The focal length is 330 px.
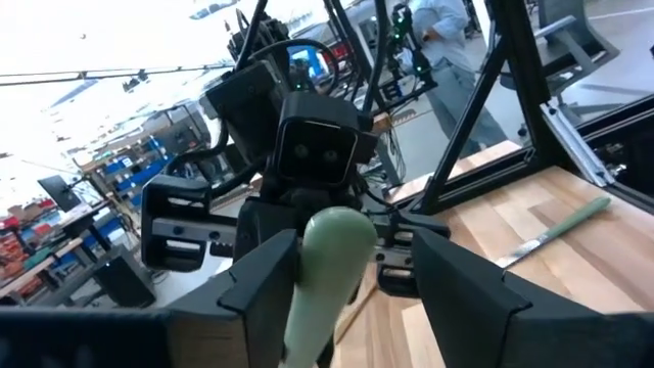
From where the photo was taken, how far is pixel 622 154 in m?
0.541

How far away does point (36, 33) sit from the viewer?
137.56 inches

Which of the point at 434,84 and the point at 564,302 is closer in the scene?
the point at 564,302

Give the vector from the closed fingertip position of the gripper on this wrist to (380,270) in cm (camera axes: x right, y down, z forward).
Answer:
(2.5, 3.8, 11.8)

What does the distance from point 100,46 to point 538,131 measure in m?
4.950

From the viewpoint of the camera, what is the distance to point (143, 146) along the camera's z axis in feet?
15.617

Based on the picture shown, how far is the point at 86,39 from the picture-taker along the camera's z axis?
3.856m

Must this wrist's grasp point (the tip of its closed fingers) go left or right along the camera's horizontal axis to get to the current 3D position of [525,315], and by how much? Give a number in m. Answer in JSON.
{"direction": "right", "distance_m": 0.024}

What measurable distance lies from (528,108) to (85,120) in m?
5.354

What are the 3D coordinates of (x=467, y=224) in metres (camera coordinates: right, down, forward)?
(0.223, 0.060, 0.534)

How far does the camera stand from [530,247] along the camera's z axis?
423 mm

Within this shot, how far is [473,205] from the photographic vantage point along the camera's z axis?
1.879 ft

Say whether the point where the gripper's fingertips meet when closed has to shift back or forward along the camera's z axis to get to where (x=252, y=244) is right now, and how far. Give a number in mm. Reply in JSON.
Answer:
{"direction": "forward", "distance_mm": 68}

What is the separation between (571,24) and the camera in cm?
205.2

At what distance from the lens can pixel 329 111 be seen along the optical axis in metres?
0.196

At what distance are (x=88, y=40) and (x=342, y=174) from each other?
4972 mm

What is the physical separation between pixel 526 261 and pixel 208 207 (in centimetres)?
39.1

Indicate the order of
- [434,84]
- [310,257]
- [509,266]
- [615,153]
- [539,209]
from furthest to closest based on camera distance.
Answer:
[434,84] → [615,153] → [539,209] → [509,266] → [310,257]

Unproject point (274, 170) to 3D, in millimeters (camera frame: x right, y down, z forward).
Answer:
(-34, -10, 206)

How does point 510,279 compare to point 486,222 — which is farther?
point 486,222

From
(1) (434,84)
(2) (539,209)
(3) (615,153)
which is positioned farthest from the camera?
(1) (434,84)

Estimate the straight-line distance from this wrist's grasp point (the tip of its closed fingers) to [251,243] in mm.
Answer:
86

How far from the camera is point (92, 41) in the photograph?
3.916m

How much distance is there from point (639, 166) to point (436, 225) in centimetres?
56.0

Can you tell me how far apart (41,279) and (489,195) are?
4309 mm

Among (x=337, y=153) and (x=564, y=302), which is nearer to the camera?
(x=564, y=302)

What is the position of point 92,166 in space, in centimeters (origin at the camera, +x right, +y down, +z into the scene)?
(-317.2, -28.0, 439.4)
